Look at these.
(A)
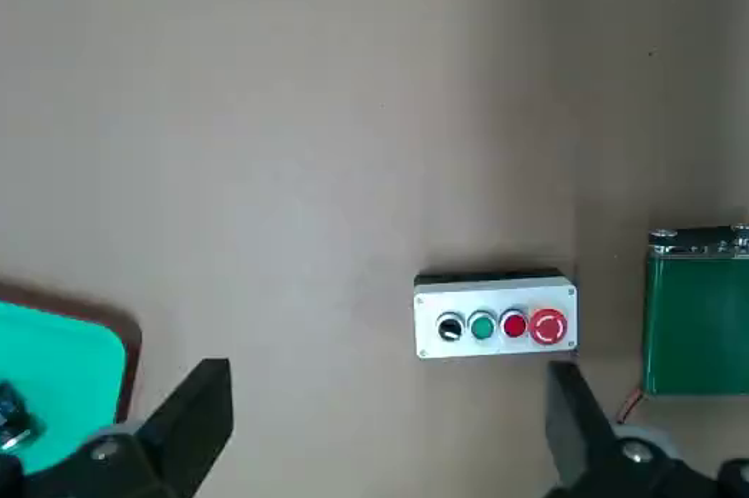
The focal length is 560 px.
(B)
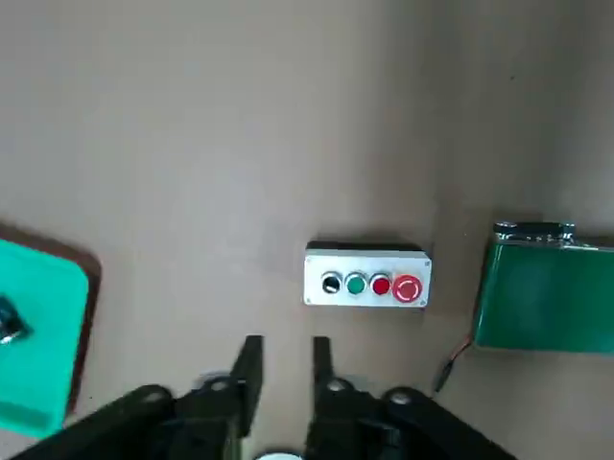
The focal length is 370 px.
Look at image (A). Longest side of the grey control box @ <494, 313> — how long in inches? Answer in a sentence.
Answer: The estimated length of the grey control box @ <494, 313> is 6.7 inches.
